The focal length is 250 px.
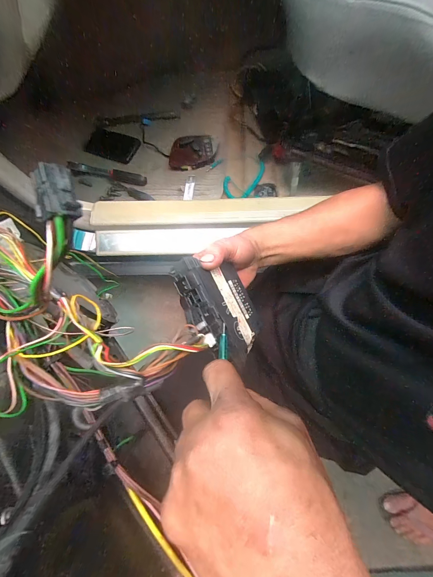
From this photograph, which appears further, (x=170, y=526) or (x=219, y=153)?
(x=219, y=153)

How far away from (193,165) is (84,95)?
0.32m

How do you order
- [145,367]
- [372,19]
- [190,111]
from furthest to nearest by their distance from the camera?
[190,111], [372,19], [145,367]

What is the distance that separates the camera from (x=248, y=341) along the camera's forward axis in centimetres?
26.9

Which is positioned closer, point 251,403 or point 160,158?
point 251,403

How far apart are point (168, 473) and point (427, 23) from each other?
0.67m

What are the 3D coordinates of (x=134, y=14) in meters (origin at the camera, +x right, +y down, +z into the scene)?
(-0.157, -0.525, 0.475)

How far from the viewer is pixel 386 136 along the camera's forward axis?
0.45m

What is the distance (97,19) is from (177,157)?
281 millimetres

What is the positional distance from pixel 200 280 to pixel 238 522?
180 millimetres

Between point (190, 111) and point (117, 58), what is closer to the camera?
point (117, 58)

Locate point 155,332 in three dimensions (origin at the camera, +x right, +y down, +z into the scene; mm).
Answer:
(-192, 138, 781)

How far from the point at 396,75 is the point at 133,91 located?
58.6cm

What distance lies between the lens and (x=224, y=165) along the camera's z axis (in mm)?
657

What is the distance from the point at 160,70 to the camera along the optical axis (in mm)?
609

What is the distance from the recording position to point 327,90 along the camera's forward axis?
374 mm

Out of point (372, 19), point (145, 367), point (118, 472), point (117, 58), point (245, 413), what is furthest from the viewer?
point (117, 58)

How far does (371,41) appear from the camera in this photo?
310 mm

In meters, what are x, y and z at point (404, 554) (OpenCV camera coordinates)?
(0.460, 0.651, 0.607)

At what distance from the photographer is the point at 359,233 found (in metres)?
0.35

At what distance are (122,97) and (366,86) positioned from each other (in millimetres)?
583

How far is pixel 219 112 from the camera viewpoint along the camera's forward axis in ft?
2.27

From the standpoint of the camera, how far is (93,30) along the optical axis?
50.6 cm
